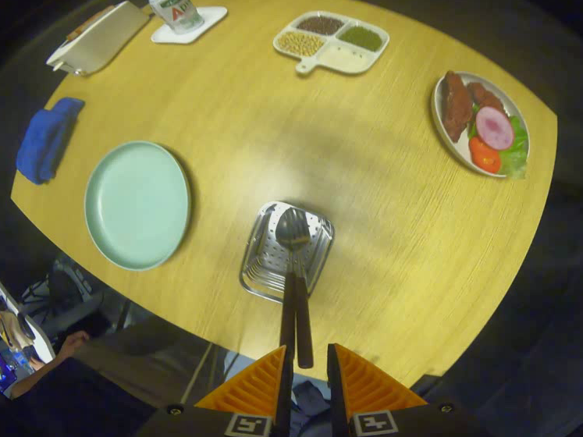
Guess how far the round pale-green plate at 137,203 is from the lens. Roughly is fine. Answer in a sentence. Answer: Along the camera's viewing axis, the round pale-green plate at 137,203 is 337 mm out.
is the camera less than 100 mm away from pixel 409,279
Reply YES or NO. Answer: NO.
Compute the depth of pixel 464,83 in camera coordinates. Roughly is fine. Tell me briefly. Answer: The distance between the lens and pixel 464,83 is 257 mm.
distance camera pixel 393,211
Roughly is fine. Answer in a sentence. Answer: As far as I can tell, pixel 393,211 is 310 mm from the camera.
Next, the distance between the round pale-green plate at 137,203 and pixel 314,64. Roughly is fine. Answer in a sentence. Answer: The straight-line distance between the round pale-green plate at 137,203 and pixel 314,64 is 338 mm.
